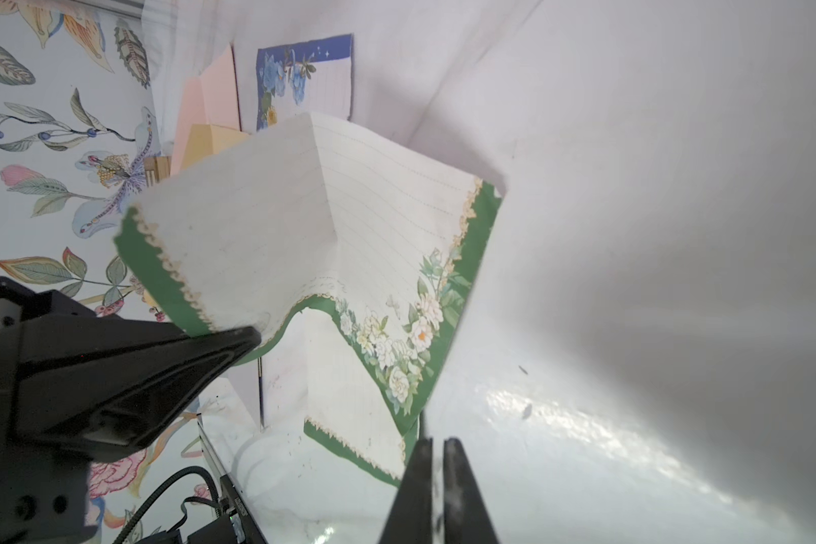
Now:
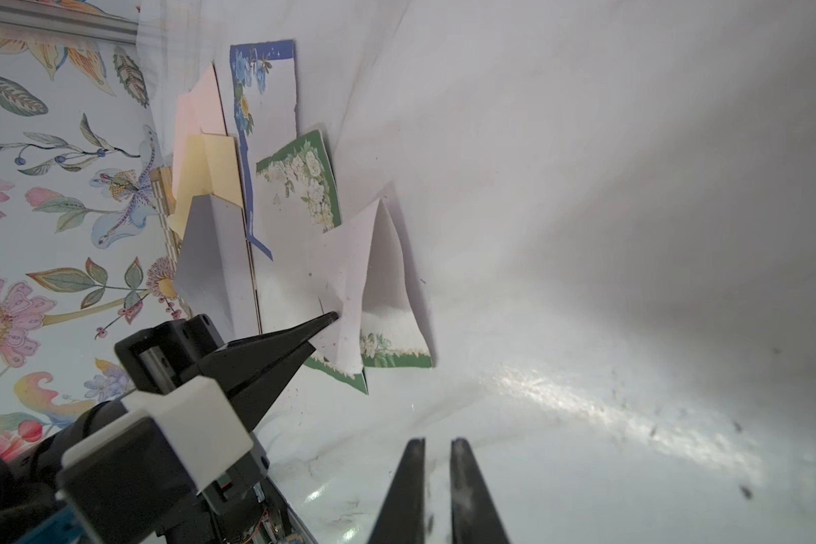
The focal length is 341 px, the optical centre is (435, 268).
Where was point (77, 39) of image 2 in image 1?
[75, 6]
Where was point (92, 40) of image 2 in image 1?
[92, 9]
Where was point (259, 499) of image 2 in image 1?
[239, 540]
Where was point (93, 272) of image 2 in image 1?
[70, 263]
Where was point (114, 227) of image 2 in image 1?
[99, 216]
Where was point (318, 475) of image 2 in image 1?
[318, 542]
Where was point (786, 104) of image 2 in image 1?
out of view
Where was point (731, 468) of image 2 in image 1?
out of view
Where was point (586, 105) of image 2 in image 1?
out of view
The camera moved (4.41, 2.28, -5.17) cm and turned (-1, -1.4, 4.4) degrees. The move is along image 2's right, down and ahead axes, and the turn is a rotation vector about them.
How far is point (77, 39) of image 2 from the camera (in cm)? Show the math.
Same point in image 1: (75, 6)
Lens distortion: small, but non-square pixels can throw off triangulation
Depth ≈ 63.0 cm
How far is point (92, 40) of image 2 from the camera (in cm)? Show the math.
Same point in image 1: (92, 9)
Lens distortion: small, but non-square pixels can throw off triangulation
Depth ≈ 64.5 cm
